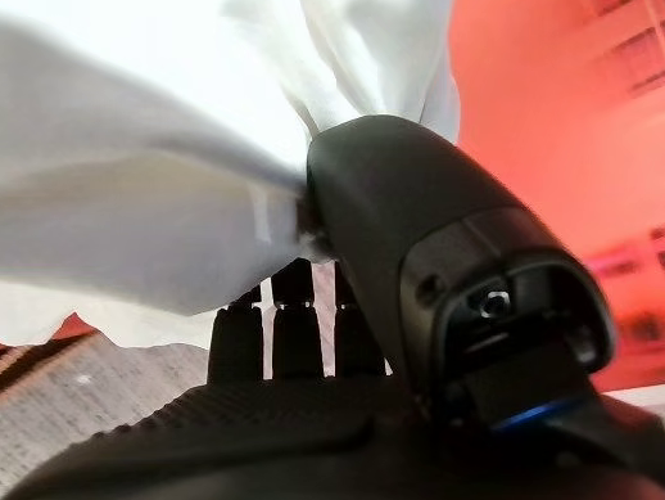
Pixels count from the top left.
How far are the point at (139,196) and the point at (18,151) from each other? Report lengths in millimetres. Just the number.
23
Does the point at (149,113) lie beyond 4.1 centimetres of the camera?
Yes
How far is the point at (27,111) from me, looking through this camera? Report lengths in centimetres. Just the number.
7.7
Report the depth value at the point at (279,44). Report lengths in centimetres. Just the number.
9.4
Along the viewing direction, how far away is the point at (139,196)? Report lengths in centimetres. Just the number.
8.8
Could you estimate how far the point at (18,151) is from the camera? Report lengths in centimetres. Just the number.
7.8
